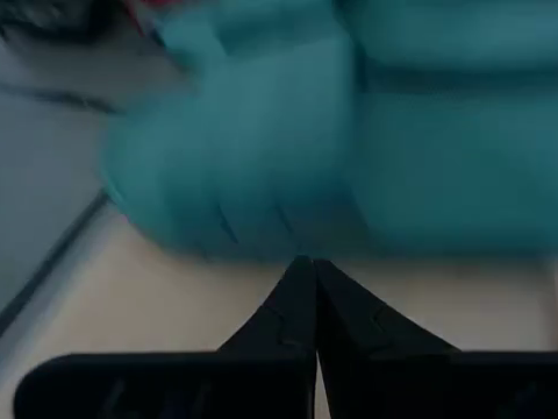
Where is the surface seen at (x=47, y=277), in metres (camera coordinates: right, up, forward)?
(-0.848, -0.249, 1.359)

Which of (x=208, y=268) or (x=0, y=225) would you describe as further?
(x=0, y=225)

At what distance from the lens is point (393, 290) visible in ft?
0.485

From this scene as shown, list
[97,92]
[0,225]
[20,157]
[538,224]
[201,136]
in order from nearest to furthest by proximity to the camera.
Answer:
1. [538,224]
2. [201,136]
3. [0,225]
4. [20,157]
5. [97,92]

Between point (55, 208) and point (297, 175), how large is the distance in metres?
1.693

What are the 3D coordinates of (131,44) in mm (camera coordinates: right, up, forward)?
(-870, 972, 2216)

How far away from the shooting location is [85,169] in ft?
5.465

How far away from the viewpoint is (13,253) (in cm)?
143.7

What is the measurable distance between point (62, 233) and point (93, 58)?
4.015 ft

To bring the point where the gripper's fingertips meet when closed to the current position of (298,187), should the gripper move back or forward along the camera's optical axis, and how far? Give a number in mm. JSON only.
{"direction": "forward", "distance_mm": 28}

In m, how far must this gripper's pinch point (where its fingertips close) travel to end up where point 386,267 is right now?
0.056

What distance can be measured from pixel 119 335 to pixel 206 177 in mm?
74

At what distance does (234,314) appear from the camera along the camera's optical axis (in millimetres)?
151

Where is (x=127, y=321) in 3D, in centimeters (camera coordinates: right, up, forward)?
(-6.3, -4.7, 15.5)

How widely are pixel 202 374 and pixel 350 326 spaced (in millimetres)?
38

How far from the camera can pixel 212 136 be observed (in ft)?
0.501

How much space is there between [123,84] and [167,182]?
2096 millimetres

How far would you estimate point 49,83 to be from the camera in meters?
2.079

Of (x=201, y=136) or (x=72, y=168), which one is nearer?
(x=201, y=136)

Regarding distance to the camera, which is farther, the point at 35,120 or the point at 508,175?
the point at 35,120

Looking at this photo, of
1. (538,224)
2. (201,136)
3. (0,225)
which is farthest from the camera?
(0,225)

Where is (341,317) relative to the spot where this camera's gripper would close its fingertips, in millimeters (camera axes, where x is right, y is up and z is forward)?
(2, 0, -38)

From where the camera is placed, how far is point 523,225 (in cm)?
13.2

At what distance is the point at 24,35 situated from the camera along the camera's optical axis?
2.444 meters

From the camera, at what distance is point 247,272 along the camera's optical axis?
161 millimetres

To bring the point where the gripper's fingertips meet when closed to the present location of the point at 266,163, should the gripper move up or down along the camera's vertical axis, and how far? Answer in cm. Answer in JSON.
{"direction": "up", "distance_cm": 3.7}

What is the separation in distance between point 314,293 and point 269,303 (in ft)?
0.036
